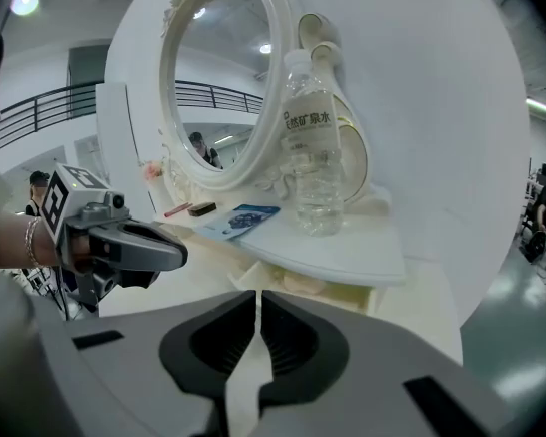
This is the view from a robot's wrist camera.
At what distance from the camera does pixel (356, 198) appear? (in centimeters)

Roughly 21.8 centimeters from the viewpoint.

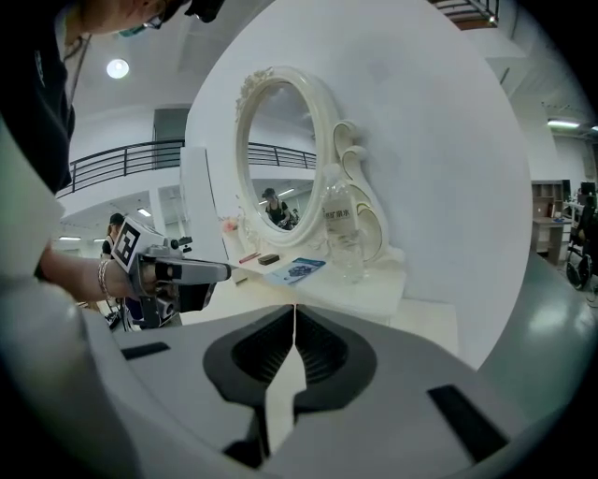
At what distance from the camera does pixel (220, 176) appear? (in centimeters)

Roughly 94.6 centimeters from the viewpoint.

